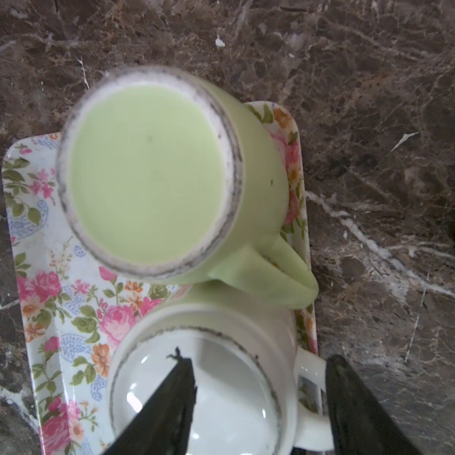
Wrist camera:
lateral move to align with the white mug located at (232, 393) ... left 1.0 cm
